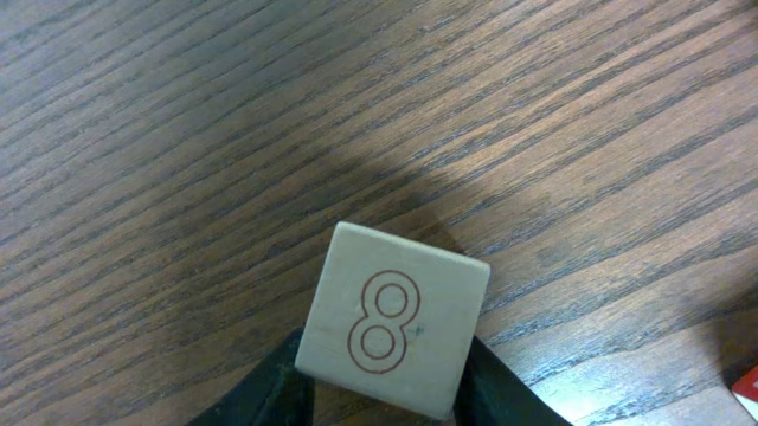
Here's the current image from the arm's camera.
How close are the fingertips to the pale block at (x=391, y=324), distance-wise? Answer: approx. 3.0 centimeters
